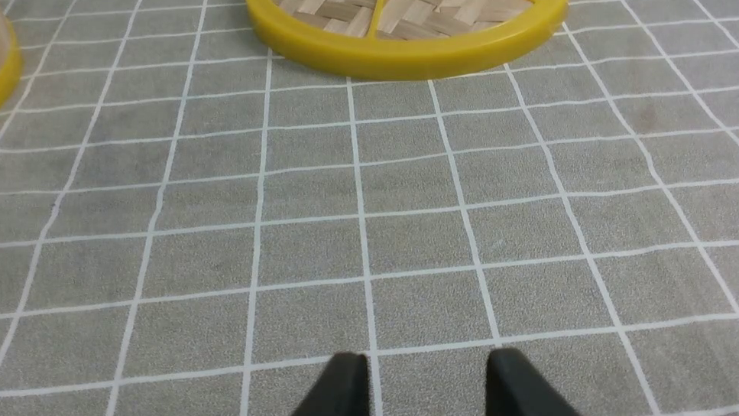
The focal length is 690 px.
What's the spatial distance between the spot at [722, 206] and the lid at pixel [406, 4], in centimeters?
22.6 centimeters

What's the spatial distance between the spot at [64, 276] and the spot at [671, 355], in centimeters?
25.6 centimeters

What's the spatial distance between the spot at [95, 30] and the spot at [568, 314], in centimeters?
38.8 centimeters

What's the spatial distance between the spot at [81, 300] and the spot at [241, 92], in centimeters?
17.0 centimeters

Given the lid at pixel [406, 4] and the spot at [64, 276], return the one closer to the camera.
the spot at [64, 276]

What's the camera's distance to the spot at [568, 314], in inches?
10.9 inches

